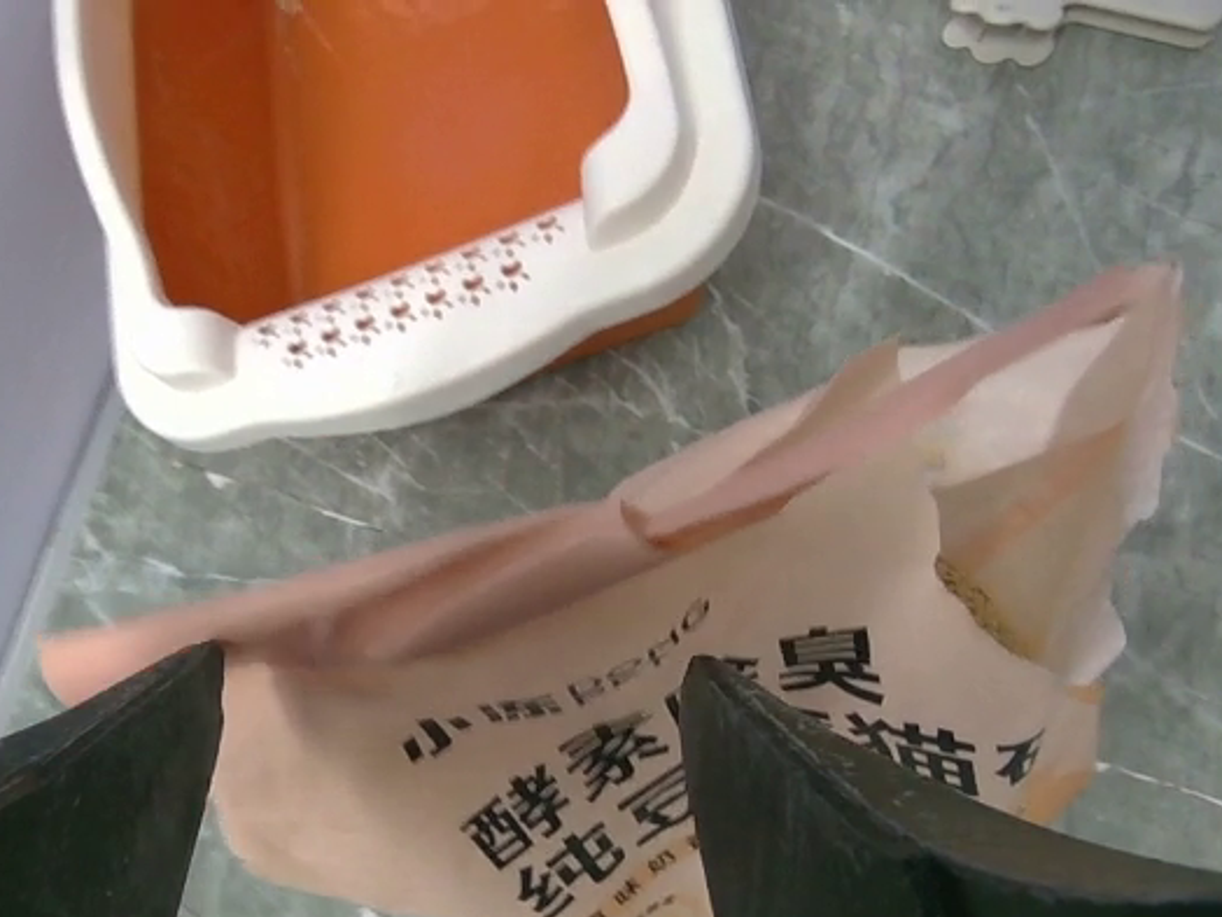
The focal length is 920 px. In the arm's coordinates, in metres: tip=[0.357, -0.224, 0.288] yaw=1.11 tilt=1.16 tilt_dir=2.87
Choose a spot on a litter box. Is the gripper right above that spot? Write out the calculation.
Litter box: pixel (378, 208)
Spot straight below the gripper: (735, 745)
Gap right in the picture ≈ -0.173 m
Gap up in the picture ≈ 0.293 m
Picture right, in the arm's axes = (cos(yaw), sin(yaw)) = (cos(1.11), sin(1.11)) = (0.445, 0.896)
Picture up, in the arm's axes = (-sin(yaw), cos(yaw)) = (-0.896, 0.445)
Move = gap right × picture right + gap up × picture up = -0.173 × (0.445, 0.896) + 0.293 × (-0.896, 0.445) = (-0.340, -0.025) m
Goal = tip + move = (0.357, -0.224) + (-0.340, -0.025) = (0.017, -0.249) m
Distance to move = √((-0.340)² + (-0.025)²) = 0.341 m
Lined up (within 0.02 m)? 0.341 ≥ 0.02, so no
